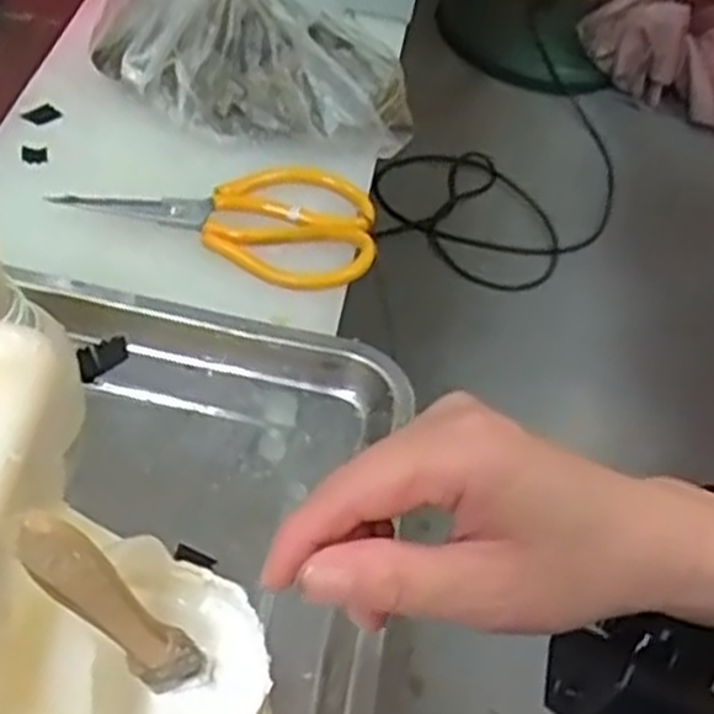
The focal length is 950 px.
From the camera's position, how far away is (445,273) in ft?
6.365

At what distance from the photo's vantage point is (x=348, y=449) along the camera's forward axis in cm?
49.6

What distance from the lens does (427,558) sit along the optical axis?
0.264 m

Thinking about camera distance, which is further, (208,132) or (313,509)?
(208,132)

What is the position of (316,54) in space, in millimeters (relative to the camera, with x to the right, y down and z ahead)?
(-26, -198, 625)

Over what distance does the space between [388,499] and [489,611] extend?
1.62 inches

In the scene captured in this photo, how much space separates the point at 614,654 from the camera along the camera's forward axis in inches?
12.37

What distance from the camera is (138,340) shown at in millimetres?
511

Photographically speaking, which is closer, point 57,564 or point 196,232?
point 57,564

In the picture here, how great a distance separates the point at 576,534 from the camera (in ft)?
0.867

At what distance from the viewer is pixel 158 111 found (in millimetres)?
638

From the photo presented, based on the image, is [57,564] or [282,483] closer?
[57,564]

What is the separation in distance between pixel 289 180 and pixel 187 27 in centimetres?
12.3

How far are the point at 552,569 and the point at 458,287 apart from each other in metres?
1.709

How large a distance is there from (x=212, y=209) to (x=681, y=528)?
37.3 centimetres

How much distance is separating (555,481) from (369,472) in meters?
0.052

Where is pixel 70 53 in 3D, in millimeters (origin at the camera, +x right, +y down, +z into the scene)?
(-197, -208, 650)

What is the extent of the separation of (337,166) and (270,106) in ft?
0.194

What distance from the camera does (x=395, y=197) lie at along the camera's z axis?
219.5 centimetres

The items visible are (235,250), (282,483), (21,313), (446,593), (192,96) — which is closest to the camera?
(446,593)

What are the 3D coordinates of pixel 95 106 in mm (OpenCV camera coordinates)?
(-178, -171, 645)

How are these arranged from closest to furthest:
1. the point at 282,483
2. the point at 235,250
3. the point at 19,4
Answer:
the point at 282,483
the point at 235,250
the point at 19,4

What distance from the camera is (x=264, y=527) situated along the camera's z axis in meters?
0.454
